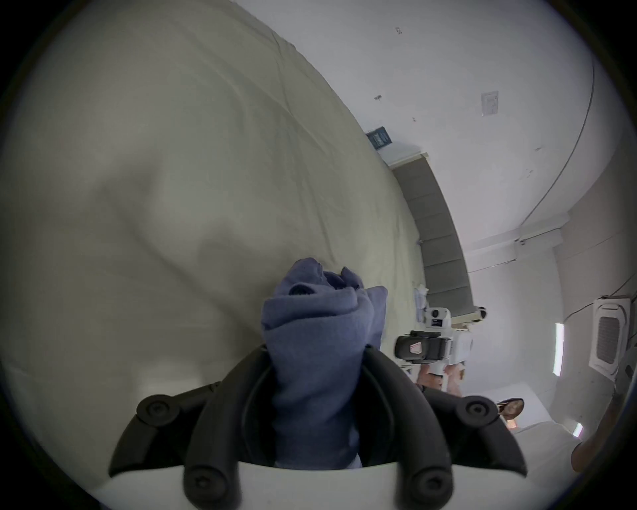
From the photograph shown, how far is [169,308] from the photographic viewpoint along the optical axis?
0.283 ft

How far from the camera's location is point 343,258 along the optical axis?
10.89 inches

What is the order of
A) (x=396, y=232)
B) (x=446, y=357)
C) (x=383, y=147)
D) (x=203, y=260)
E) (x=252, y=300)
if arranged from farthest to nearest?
(x=383, y=147) → (x=396, y=232) → (x=446, y=357) → (x=252, y=300) → (x=203, y=260)

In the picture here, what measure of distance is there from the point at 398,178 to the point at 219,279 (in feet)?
4.759

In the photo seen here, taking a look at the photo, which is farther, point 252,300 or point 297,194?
point 297,194

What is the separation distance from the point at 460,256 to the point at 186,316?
1.270m

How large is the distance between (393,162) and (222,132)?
5.011 ft

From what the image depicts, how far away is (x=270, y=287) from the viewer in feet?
0.507

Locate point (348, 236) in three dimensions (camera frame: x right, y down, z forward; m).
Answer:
(0.049, -0.032, 0.310)

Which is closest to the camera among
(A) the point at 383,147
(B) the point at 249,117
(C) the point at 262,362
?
(C) the point at 262,362

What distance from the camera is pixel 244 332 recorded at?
0.397 feet

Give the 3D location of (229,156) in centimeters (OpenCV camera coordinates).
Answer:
(-8.1, -8.9, 14.3)

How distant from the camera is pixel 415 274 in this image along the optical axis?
0.889 m

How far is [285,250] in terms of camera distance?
0.588 feet

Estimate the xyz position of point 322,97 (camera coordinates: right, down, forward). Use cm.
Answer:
(1.3, -49.4, 45.4)

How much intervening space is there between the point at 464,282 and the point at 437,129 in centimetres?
107.1

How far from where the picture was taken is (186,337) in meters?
0.090

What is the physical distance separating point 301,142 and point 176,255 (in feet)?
0.807

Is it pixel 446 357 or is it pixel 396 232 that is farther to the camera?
pixel 396 232

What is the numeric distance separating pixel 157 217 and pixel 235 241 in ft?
0.203

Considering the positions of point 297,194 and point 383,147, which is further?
point 383,147

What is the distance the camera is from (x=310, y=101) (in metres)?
0.346

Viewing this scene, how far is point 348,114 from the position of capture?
70.4 cm
